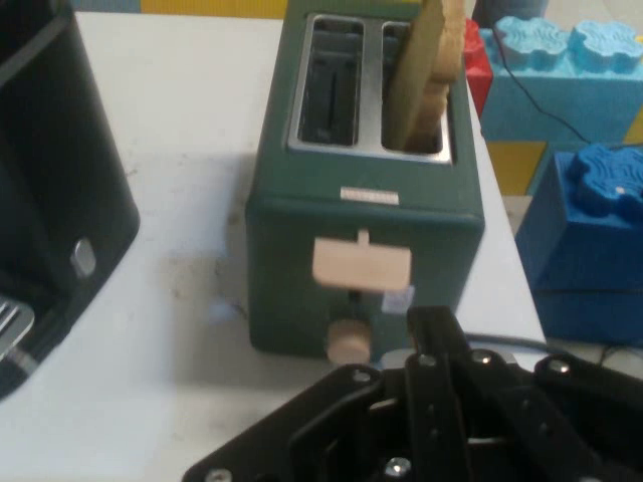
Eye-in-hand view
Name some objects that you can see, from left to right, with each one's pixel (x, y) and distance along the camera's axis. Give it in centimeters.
- black coffee machine: [68, 214]; 39.6 cm
- green toaster: [348, 232]; 31.6 cm
- bread slice: [431, 55]; 34.2 cm
- red toy block: [479, 73]; 107.0 cm
- yellow toy block: [514, 164]; 123.8 cm
- light blue toy block: [547, 158]; 122.4 cm
- dark blue toy block: [582, 229]; 86.9 cm
- light blue toy block: [590, 77]; 108.2 cm

